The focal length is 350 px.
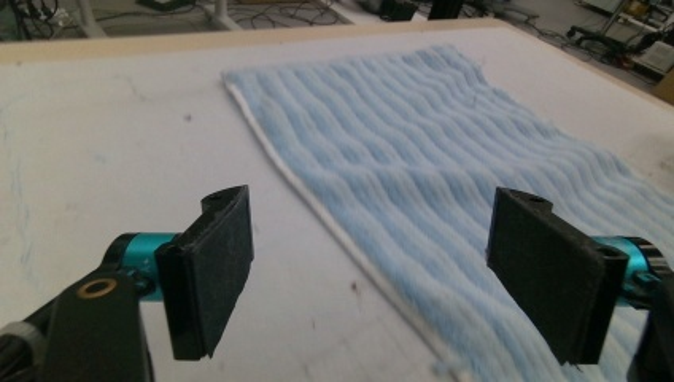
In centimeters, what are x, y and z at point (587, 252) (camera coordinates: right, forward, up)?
(5.0, 6.8, -1.2)

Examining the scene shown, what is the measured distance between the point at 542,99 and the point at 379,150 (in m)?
0.239

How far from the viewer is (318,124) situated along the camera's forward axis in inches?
9.89

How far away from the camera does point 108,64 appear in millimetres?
253

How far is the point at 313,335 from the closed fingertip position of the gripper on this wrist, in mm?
64

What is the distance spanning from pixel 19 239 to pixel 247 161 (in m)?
0.110

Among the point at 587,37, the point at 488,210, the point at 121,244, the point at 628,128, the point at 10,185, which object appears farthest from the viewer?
the point at 587,37

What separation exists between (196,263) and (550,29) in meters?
3.657

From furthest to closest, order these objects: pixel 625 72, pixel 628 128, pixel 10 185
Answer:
pixel 625 72 → pixel 628 128 → pixel 10 185

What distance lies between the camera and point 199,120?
22.8 centimetres

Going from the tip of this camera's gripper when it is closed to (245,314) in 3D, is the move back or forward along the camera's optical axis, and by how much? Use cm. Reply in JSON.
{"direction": "forward", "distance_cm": 3.1}

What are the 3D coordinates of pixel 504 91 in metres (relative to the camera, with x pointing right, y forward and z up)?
(0.173, 0.355, 0.103)

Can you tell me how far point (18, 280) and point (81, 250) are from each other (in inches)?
0.88

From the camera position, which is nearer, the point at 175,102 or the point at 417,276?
the point at 417,276

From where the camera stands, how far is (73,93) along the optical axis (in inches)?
8.75

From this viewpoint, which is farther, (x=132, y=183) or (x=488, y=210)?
(x=488, y=210)

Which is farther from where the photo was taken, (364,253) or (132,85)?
(132,85)

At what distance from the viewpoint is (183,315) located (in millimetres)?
69

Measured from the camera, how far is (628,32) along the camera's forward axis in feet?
9.587

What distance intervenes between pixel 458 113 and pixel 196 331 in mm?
291

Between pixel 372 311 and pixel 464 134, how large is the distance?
0.184 metres

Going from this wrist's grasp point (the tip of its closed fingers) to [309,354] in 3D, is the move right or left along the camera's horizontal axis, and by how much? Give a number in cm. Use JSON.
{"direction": "left", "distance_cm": 2.1}

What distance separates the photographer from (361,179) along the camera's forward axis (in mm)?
219

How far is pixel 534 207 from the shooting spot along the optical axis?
0.087 meters

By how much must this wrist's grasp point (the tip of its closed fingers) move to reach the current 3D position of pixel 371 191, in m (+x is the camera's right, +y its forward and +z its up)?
(0.011, 0.099, 0.007)

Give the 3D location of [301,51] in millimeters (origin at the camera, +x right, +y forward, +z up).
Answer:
(-35, 332, 134)

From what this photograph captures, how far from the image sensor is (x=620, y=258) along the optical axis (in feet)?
0.213
